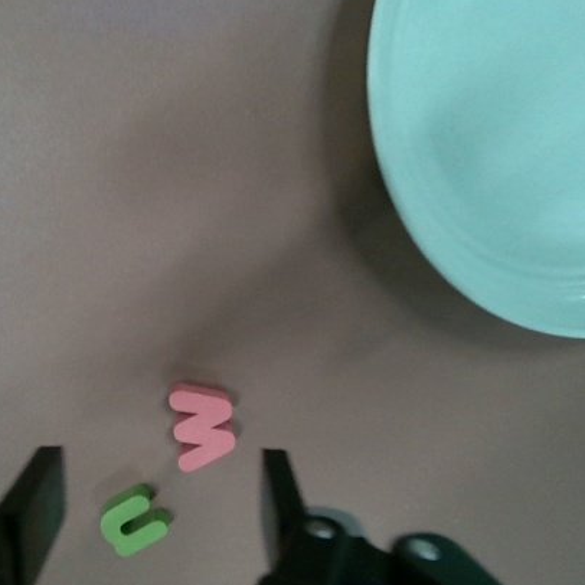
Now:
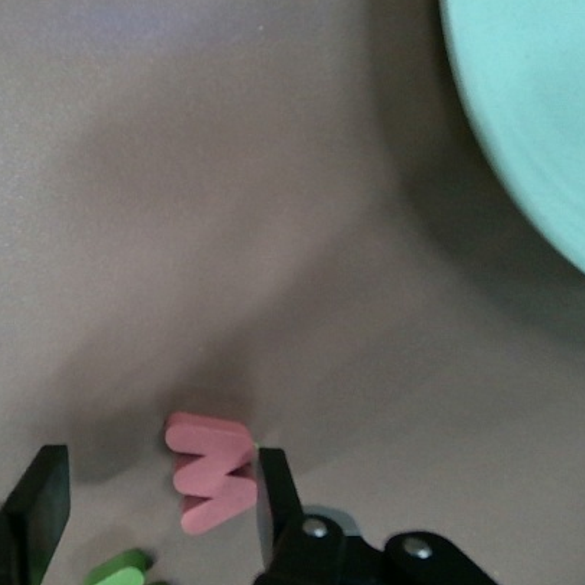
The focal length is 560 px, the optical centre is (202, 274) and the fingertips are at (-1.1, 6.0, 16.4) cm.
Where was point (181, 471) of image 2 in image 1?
[179, 425]
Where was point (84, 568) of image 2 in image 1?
[103, 498]
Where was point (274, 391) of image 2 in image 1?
[249, 368]
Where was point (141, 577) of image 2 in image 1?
[147, 502]
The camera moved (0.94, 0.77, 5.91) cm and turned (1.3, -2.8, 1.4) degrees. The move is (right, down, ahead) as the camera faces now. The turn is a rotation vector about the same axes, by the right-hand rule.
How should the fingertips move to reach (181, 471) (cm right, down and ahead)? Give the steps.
In image 1: (179, 425)
Lens distortion: small
Without the rotation = (179, 425) rotated by (-1.3, 2.8, -1.4) degrees = (210, 439)
Shift in y = 439 − 471 = -32 px
Pixels from centre = 439 − 274 = 165 px
Depth = (focal length × move down − pixels from centre × move ahead) ÷ shift = (560 × 0.77 − 165 × 5.91) ÷ (-32) = (431.2 − 975.15) ÷ (-32) = -543.95 ÷ (-32) = 17.0 cm
Right of the camera = (x − centre x) × depth ÷ focal length = (181 − 202) × 17.0 ÷ 560 = -0.6 cm
Down from the camera = (y − centre y) × depth ÷ focal length = (471 − 274) × 17.0 ÷ 560 = 6.0 cm
From the fingertips = (right, down, depth) − fingertips = (-0.6, 6.0, 17.0) − (-1.1, 6.0, 16.4) = (0.5, 0.0, 0.6) cm
Between the fingers? maybe
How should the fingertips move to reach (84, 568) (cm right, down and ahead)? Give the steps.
In image 1: (103, 498)
Lens distortion: small
Without the rotation = (103, 498) rotated by (-1.3, 2.8, -1.4) degrees = (136, 513)
Shift in y = 513 − 568 = -55 px
Pixels from centre = 513 − 274 = 239 px
Depth = (focal length × move down − pixels from centre × move ahead) ÷ shift = (560 × 0.77 − 239 × 5.91) ÷ (-55) = (431.2 − 1412.49) ÷ (-55) = -981.29 ÷ (-55) = 17.8 cm
Right of the camera = (x − centre x) × depth ÷ focal length = (84 − 202) × 17.8 ÷ 560 = -3.8 cm
Down from the camera = (y − centre y) × depth ÷ focal length = (568 − 274) × 17.8 ÷ 560 = 9.3 cm
From the fingertips = (right, down, depth) − fingertips = (-3.8, 9.3, 17.8) − (-1.1, 6.0, 16.4) = (-2.7, 3.3, 1.4) cm
Between the fingers? no
